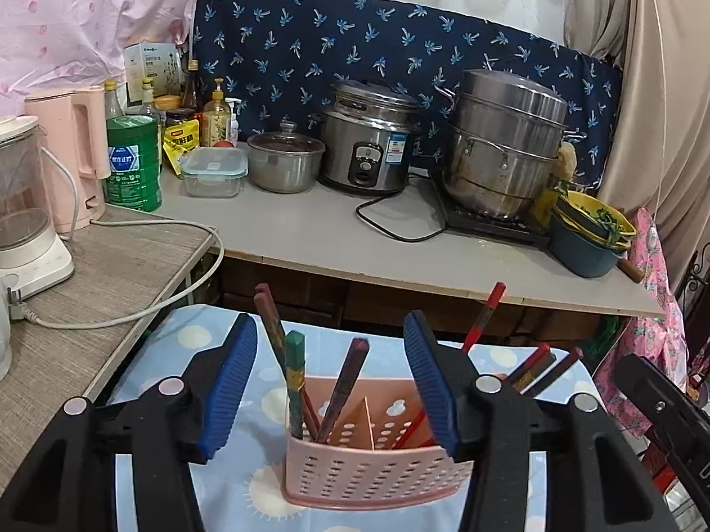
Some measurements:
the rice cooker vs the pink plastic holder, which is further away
rice cooker
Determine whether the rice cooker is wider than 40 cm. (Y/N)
N
